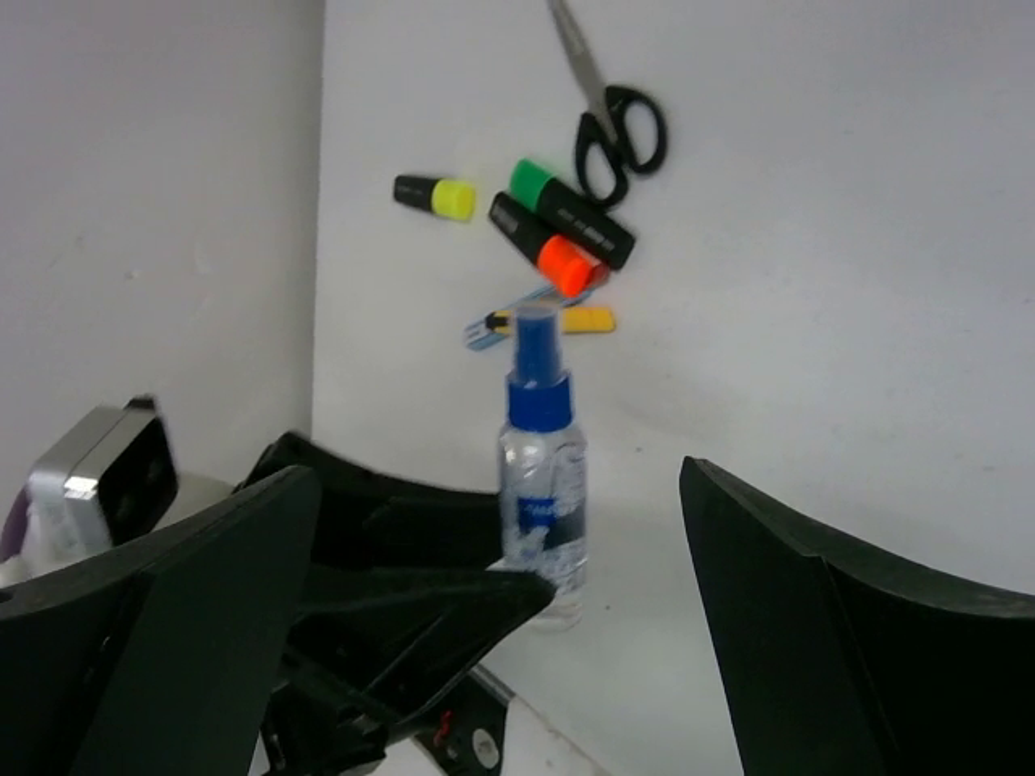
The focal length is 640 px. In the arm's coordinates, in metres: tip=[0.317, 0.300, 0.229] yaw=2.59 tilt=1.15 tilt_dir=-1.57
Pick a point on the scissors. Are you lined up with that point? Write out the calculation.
Scissors: pixel (602, 128)
Spot straight below the gripper: (861, 436)
Offset right in the image ≈ -0.131 m
Offset up in the image ≈ 0.174 m
Image right, in the arm's axes = (cos(yaw), sin(yaw)) = (cos(2.59), sin(2.59)) = (-0.852, 0.524)
Image up, in the arm's axes = (-sin(yaw), cos(yaw)) = (-0.524, -0.852)
Move = offset right × image right + offset up × image up = -0.131 × (-0.852, 0.524) + 0.174 × (-0.524, -0.852) = (0.020, -0.217) m
Target = tip + move = (0.317, 0.300) + (0.020, -0.217) = (0.337, 0.083) m
Length of the move = √(0.020² + (-0.217)²) = 0.218 m
Lined up (within 0.02 m)? 0.218 ≥ 0.02, so no
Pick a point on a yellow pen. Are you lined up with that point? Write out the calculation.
Yellow pen: pixel (576, 319)
Spot straight below the gripper: (861, 436)
Offset right in the image ≈ -0.159 m
Offset up in the image ≈ 0.067 m
Image right, in the arm's axes = (cos(yaw), sin(yaw)) = (cos(2.59), sin(2.59)) = (-0.852, 0.524)
Image up, in the arm's axes = (-sin(yaw), cos(yaw)) = (-0.524, -0.852)
Move = offset right × image right + offset up × image up = -0.159 × (-0.852, 0.524) + 0.067 × (-0.524, -0.852) = (0.100, -0.140) m
Target = tip + move = (0.317, 0.300) + (0.100, -0.140) = (0.417, 0.160) m
Length of the move = √(0.100² + (-0.140)²) = 0.172 m
Lined up (within 0.02 m)? 0.172 ≥ 0.02, so no
